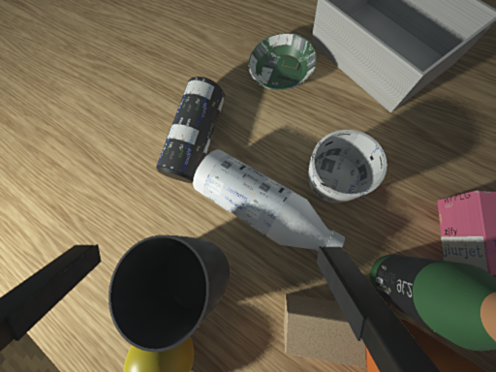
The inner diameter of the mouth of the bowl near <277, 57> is 9 centimeters.
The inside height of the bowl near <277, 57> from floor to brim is 2 centimeters.
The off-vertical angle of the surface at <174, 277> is 90°.
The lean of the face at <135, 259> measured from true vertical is 1°.
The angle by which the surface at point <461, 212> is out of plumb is 0°.
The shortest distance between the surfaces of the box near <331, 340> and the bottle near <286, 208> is 4 centimeters.
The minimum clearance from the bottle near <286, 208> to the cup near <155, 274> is 4 centimeters.
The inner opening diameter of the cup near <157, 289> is 9 centimeters.
